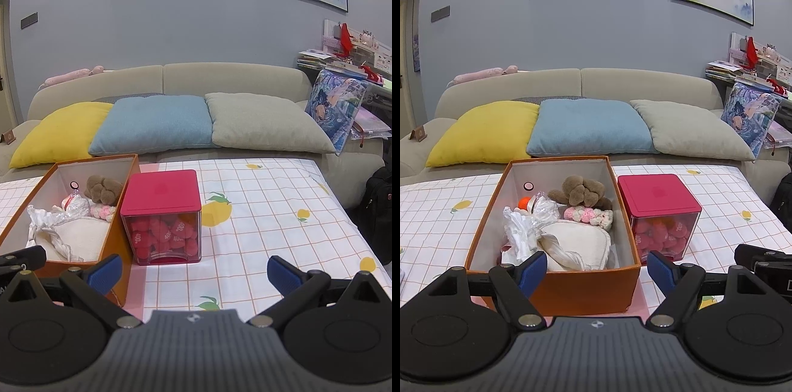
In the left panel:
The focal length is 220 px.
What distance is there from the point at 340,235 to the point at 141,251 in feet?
1.334

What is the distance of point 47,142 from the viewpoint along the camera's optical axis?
0.686 m

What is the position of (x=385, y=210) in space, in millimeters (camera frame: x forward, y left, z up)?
(673, -763, -50)

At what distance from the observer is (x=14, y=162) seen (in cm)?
69.5

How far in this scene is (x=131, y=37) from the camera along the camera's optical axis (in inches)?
46.27

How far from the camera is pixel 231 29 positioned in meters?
1.185

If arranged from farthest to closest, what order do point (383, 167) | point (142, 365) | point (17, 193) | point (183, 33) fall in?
point (183, 33) → point (383, 167) → point (17, 193) → point (142, 365)

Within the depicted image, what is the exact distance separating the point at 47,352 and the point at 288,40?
1.787 m

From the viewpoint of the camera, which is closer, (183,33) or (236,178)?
(236,178)

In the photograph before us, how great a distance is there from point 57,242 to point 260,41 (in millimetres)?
1608

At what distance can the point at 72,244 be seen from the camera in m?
0.338

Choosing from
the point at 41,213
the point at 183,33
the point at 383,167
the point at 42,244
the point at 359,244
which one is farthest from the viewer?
the point at 183,33

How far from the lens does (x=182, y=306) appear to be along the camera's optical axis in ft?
1.023

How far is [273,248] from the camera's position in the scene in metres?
0.401

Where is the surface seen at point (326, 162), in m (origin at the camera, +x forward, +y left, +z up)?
(0.766, -0.508, 0.136)

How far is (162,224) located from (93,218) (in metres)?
0.161

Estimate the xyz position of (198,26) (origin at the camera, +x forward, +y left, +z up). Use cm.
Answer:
(117.1, -1.2, 110.8)

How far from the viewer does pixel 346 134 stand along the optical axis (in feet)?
2.436

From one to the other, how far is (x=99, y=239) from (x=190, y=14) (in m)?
1.477

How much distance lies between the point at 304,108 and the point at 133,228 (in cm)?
119.3

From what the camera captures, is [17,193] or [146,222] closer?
[146,222]

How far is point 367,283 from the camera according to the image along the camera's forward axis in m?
0.066
